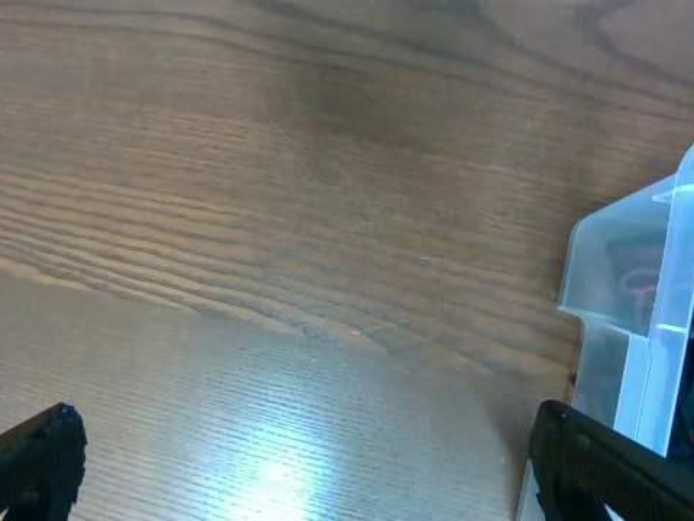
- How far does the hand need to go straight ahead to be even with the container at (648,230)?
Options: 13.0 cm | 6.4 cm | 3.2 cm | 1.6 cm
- 13.0 cm
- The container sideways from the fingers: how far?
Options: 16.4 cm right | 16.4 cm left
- 16.4 cm right
